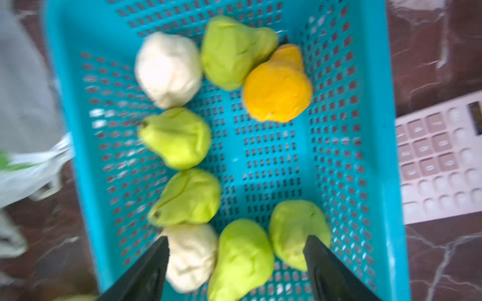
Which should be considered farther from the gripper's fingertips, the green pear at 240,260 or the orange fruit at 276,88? orange fruit
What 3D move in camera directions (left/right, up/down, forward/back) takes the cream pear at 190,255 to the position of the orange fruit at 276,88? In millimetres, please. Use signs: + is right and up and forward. [92, 169, -31]
